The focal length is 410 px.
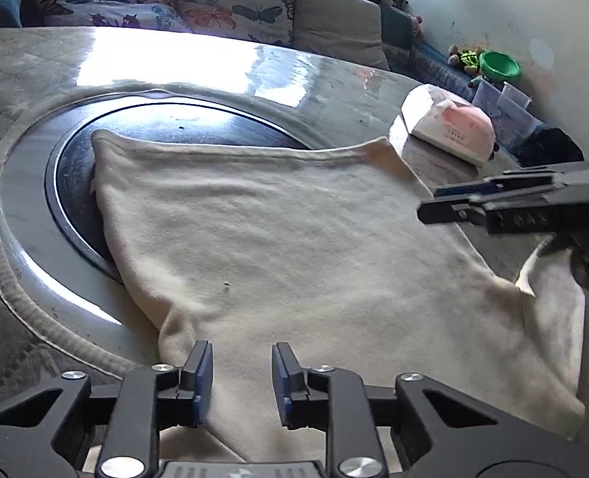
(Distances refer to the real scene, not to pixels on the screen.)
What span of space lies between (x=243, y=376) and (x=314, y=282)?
0.086m

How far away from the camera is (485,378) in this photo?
222 millimetres

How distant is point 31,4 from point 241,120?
1.440 metres

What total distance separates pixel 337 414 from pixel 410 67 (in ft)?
9.033

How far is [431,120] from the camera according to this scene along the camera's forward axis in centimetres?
49.1

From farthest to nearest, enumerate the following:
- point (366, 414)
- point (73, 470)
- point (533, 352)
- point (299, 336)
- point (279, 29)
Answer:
1. point (279, 29)
2. point (533, 352)
3. point (299, 336)
4. point (366, 414)
5. point (73, 470)

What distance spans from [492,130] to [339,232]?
0.362m

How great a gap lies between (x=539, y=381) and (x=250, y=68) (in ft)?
1.499

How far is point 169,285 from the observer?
0.628 feet

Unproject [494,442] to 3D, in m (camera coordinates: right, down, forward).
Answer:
(0.040, 0.038, 0.064)

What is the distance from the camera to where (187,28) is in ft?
4.932

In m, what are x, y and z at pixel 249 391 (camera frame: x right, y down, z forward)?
(-0.018, 0.063, 0.160)

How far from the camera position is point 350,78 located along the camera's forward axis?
0.602 m

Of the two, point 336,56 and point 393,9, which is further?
point 393,9

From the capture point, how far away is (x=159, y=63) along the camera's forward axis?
40.4cm

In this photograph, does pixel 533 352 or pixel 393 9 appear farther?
pixel 393 9

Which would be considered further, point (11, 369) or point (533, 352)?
point (533, 352)

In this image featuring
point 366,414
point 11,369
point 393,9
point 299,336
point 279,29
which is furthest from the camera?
point 393,9

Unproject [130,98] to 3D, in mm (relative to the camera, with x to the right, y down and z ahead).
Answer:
(-143, -127, 328)

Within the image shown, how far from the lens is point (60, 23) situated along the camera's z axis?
1116 mm

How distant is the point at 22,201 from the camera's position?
7.87 inches

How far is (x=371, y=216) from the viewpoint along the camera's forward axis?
0.312 m

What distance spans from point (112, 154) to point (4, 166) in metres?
0.076
